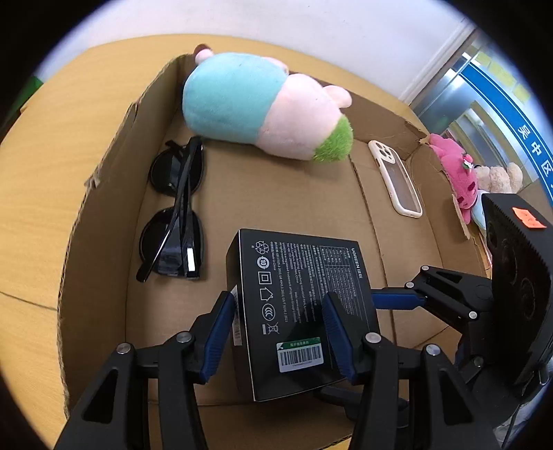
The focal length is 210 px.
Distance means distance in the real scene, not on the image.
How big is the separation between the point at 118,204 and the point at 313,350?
0.495 feet

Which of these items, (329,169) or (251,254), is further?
(329,169)

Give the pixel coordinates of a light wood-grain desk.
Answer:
(69, 114)

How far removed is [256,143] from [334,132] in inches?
3.02

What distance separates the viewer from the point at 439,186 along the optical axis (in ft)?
0.946

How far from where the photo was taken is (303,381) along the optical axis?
0.322 feet

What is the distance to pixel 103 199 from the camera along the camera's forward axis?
0.289 ft

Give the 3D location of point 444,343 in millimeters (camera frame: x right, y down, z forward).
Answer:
(250, 155, 218)

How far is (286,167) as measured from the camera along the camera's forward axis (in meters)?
0.230

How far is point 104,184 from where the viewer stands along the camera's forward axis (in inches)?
3.37

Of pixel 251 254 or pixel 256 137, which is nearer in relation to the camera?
pixel 251 254

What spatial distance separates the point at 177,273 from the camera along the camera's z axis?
14.2 cm

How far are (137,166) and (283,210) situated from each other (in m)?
0.139

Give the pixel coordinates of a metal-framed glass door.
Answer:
[459,100]

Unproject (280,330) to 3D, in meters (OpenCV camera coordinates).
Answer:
(0.002, 0.049, 0.108)

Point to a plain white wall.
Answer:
(311, 31)

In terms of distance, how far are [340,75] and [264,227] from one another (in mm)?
629

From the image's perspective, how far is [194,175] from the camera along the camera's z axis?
0.176 metres

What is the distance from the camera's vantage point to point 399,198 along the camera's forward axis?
0.273 meters

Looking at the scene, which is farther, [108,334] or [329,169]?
[329,169]
